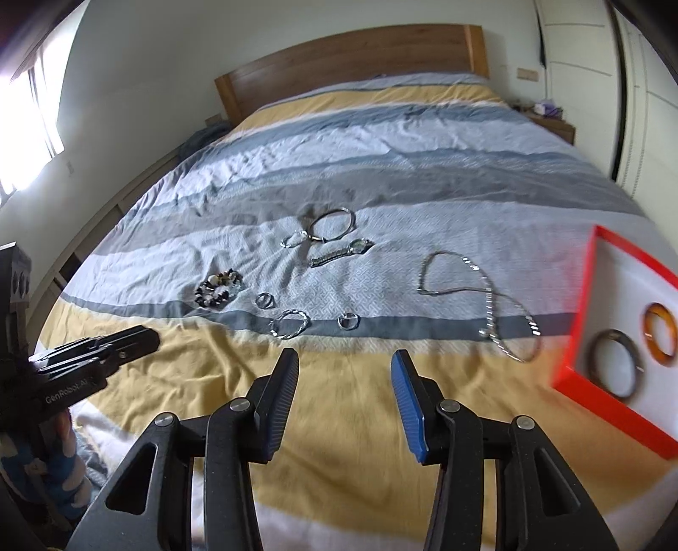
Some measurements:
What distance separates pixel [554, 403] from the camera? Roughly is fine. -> 14 centimetres
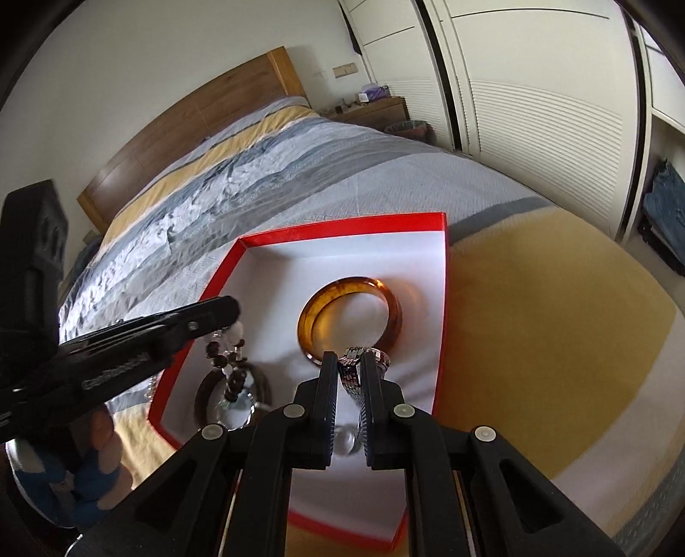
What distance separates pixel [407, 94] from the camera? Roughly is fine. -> 120 centimetres
